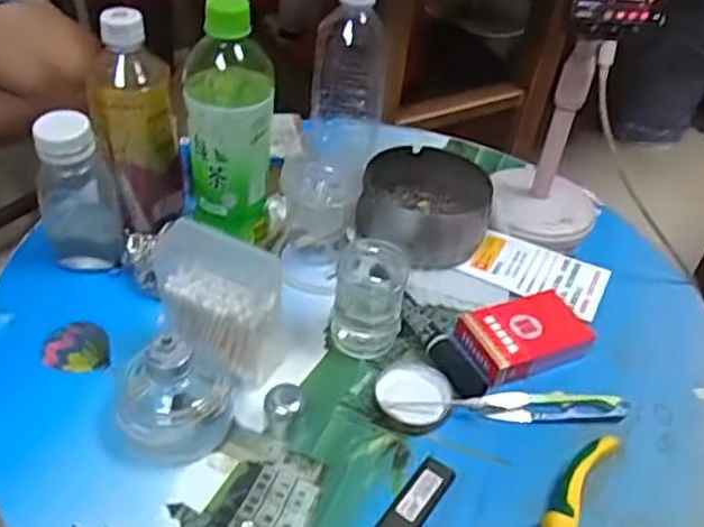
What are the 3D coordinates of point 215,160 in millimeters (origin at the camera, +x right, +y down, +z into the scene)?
(-103, -77, 498)

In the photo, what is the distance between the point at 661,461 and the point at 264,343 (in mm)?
285

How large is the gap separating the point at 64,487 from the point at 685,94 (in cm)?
176.6

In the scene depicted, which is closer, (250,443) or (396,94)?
(250,443)

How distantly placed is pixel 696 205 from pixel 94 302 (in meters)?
1.81

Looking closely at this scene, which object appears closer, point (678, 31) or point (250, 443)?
point (250, 443)

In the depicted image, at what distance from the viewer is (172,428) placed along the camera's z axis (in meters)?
0.42

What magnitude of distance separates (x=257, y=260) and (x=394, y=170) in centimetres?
24.0

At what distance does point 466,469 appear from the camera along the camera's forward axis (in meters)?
0.44

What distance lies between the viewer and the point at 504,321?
1.674 feet

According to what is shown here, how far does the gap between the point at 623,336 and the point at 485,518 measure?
206 mm

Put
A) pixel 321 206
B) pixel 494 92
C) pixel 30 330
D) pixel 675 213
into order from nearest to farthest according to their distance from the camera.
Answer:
pixel 30 330
pixel 321 206
pixel 494 92
pixel 675 213

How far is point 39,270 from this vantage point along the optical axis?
21.03 inches

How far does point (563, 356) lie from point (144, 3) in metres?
1.53

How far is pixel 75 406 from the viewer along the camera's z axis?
447mm

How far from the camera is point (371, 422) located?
46.1 centimetres

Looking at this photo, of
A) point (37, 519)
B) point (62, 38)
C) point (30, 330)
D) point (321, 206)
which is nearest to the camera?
point (37, 519)

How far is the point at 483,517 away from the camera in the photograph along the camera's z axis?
1.382ft

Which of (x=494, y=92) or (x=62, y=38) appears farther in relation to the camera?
(x=494, y=92)

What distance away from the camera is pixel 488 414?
0.47 meters

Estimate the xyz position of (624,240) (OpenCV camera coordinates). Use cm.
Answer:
(25.6, -2.2, 64.0)

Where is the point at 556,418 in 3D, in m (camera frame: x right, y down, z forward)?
(0.143, 0.109, 0.474)

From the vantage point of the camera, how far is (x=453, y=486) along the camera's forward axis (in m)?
0.43
